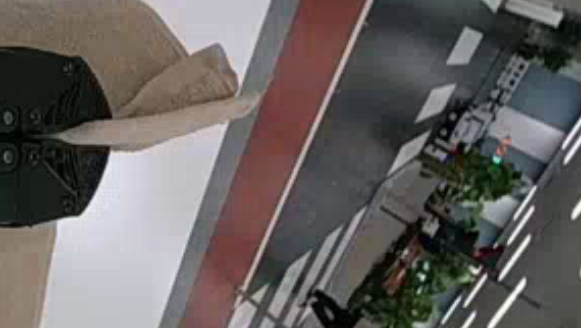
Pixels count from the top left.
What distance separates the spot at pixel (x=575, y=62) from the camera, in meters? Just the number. 11.737
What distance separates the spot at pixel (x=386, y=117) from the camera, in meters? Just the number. 4.989
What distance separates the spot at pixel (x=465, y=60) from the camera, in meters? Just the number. 7.302
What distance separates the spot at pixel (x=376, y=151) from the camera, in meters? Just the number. 5.456
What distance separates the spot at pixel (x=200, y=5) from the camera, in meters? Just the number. 0.422
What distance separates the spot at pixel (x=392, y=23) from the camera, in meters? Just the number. 3.584
